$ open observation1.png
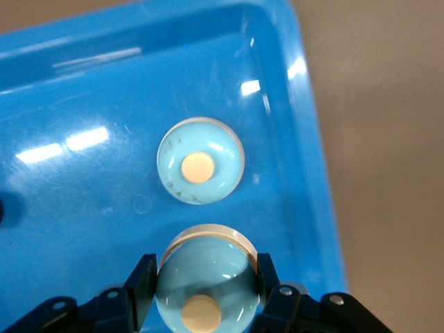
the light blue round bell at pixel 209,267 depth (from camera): 5 inches
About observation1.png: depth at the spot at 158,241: 9 inches
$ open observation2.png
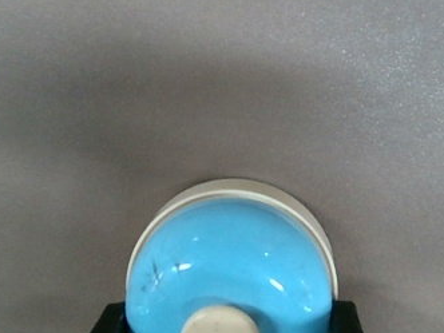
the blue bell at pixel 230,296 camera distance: 5 inches
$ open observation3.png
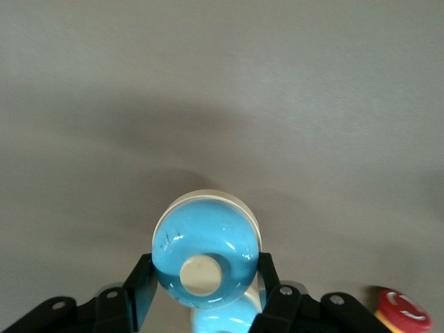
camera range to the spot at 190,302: 5 inches
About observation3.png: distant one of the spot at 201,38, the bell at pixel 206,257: the spot at 201,38
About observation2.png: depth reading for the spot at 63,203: 7 inches
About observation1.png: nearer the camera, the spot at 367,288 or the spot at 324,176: the spot at 324,176
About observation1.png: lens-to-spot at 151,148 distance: 8 inches
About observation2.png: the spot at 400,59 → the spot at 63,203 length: 4 inches
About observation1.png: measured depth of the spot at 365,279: 9 inches
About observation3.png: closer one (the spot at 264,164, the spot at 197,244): the spot at 197,244
